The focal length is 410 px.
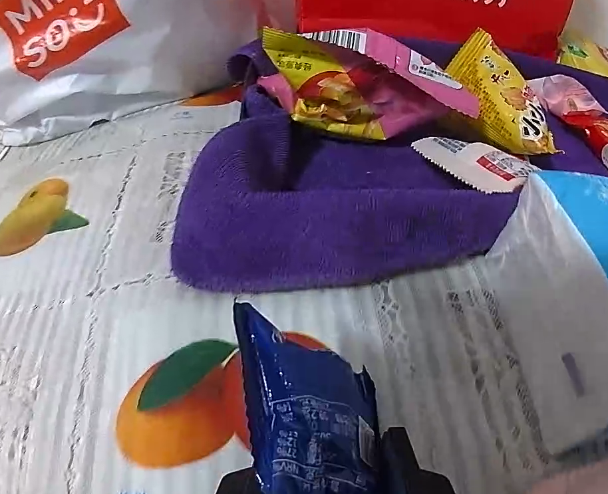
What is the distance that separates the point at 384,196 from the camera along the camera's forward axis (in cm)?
14.0

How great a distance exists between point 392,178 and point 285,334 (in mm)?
103

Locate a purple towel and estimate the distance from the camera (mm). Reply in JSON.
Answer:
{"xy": [328, 207], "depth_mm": 140}

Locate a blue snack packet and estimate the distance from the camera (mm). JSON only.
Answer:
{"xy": [304, 413], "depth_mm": 87}

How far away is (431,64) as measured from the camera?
0.607ft

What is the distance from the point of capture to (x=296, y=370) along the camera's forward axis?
9.4 centimetres

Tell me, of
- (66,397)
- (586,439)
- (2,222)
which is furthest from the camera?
(2,222)

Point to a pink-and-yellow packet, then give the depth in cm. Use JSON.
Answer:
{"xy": [354, 84], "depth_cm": 18.9}

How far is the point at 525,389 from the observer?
12.5 cm

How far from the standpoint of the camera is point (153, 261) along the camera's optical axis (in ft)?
0.58

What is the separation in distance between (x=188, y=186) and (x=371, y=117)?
0.10 m

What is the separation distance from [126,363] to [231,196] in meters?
0.07

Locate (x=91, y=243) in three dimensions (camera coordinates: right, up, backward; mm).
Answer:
(-107, 7, -188)

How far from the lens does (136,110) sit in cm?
28.9

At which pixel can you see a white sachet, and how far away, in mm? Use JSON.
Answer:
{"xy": [474, 163], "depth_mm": 168}

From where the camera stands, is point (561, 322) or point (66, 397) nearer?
point (561, 322)

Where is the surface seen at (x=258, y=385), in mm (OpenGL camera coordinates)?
(-11, -31, -89)

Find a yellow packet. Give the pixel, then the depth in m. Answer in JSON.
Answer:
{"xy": [504, 94], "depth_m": 0.199}

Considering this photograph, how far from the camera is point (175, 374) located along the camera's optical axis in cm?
13.6

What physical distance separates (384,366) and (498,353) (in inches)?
1.78

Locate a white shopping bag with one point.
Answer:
(55, 7)

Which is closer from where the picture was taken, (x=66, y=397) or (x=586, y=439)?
(x=586, y=439)

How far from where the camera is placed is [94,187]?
0.22 m
